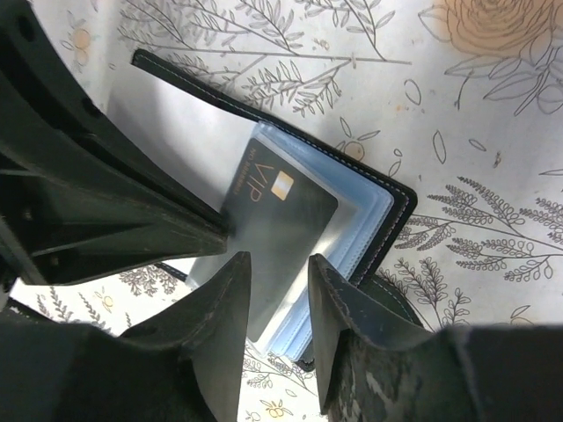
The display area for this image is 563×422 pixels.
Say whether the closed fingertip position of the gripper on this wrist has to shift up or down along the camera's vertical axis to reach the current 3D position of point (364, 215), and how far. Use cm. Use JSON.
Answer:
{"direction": "up", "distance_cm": 1.8}

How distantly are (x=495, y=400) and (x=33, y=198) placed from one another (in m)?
0.161

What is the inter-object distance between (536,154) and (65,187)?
0.176m

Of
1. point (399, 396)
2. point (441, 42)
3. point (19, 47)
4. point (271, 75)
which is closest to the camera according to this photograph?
point (399, 396)

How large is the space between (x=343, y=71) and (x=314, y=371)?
0.146m

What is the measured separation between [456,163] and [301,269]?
0.077 metres

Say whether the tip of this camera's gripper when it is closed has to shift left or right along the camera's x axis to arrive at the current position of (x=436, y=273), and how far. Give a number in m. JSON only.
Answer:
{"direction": "right", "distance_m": 0.067}

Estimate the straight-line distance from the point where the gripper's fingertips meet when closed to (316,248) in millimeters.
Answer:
20

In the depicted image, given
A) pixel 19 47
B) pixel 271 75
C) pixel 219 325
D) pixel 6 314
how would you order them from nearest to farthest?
pixel 219 325, pixel 19 47, pixel 271 75, pixel 6 314

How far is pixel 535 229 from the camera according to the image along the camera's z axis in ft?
0.473

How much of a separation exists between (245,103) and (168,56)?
52 mm

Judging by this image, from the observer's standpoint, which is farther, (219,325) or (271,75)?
(271,75)

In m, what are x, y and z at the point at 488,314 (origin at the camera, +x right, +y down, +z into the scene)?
(0.086, 0.043, 0.156)

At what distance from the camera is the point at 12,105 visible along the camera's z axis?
11.6 centimetres

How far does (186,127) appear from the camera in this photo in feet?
0.655

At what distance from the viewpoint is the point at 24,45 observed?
0.124 meters

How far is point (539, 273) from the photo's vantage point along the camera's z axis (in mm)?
146

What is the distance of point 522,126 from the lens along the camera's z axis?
0.460ft

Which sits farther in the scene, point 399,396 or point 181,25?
point 181,25

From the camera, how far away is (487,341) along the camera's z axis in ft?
0.107

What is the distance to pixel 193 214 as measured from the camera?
0.556 ft

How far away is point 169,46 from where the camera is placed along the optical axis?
0.644 feet

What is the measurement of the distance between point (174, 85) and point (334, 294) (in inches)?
5.89

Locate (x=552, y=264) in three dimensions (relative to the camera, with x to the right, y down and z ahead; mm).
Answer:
(103, 20, 144)

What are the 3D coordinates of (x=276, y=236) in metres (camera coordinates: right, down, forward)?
(-0.002, 0.011, 0.172)

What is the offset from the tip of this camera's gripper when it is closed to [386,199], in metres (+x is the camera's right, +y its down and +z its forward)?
(0.043, -0.025, 0.003)

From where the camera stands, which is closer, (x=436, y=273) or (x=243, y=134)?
(x=436, y=273)
